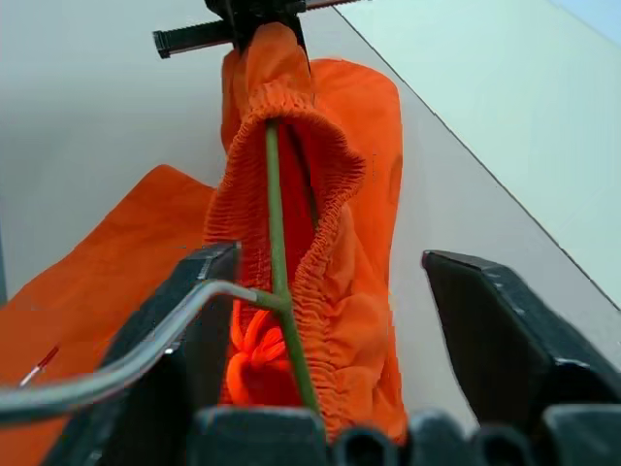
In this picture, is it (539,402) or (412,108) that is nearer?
(539,402)

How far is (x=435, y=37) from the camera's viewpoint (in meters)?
0.422

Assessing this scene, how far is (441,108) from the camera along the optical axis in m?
0.358

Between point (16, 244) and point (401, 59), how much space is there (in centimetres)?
37.0

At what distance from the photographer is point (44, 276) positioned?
0.742ft

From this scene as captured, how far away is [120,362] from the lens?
6.2cm

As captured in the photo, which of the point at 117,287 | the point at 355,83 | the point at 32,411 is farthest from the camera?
the point at 355,83

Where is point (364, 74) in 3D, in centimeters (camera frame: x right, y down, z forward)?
(5.1, -13.6, 32.8)

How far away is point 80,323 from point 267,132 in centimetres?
16.6

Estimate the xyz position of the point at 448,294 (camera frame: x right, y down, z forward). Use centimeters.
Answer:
(3.3, 1.4, 8.9)

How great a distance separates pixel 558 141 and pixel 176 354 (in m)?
0.391

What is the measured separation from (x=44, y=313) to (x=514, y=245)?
31.2 centimetres

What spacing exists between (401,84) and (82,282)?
12.54 inches

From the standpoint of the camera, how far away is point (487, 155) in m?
0.328

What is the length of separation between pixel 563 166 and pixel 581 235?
0.072 metres

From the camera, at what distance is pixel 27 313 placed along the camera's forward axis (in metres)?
0.213

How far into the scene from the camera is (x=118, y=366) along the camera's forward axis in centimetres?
6.2

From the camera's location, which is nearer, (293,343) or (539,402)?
(539,402)

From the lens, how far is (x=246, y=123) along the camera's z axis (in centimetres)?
12.6

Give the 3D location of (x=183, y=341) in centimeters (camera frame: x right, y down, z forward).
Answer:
(-2.1, 1.9, 6.5)

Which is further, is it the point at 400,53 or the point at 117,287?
the point at 400,53

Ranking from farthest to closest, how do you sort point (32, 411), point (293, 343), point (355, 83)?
point (355, 83) → point (293, 343) → point (32, 411)

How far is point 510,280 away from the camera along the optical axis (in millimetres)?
72
